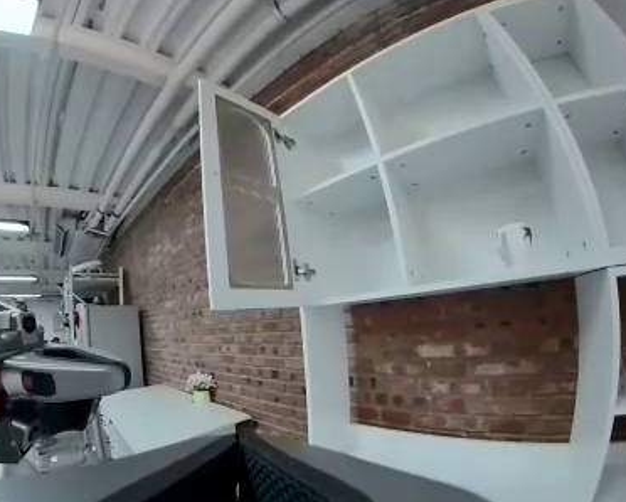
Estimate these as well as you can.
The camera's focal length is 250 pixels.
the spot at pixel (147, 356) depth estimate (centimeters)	194.2
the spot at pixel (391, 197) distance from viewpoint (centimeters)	62.9
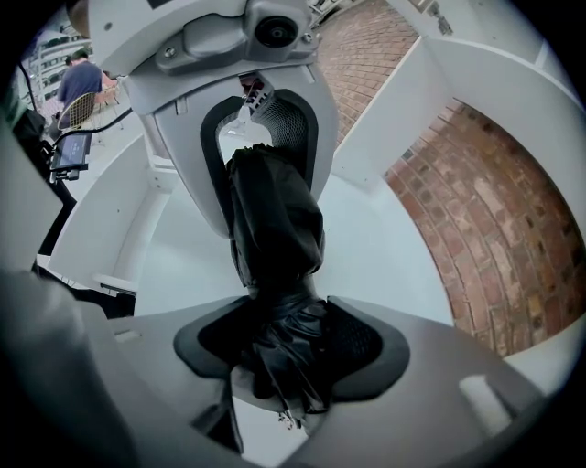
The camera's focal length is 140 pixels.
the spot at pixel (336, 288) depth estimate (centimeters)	23.9
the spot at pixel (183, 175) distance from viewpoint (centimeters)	6.8
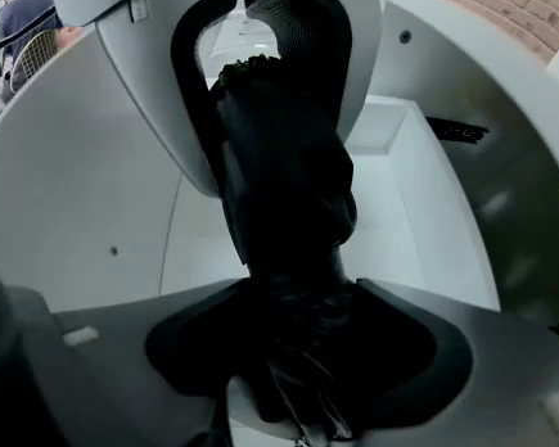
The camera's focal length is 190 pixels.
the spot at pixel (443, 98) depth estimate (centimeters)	19.6
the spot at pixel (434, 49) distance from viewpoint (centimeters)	14.5
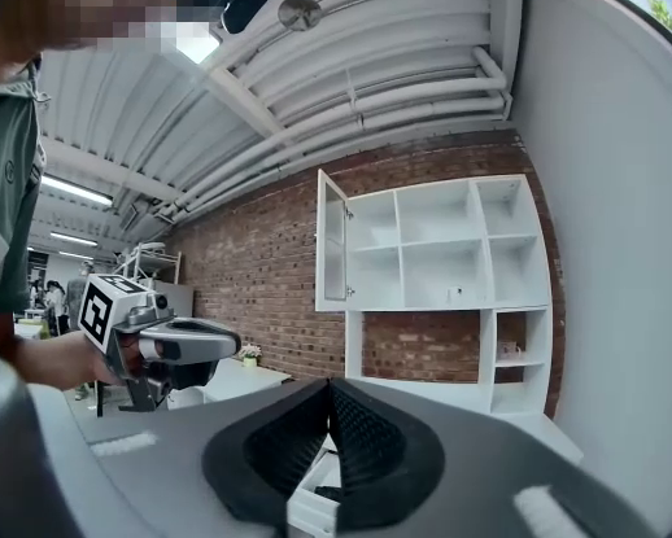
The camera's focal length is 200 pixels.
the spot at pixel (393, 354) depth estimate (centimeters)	115.2
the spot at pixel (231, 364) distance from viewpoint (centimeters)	152.2
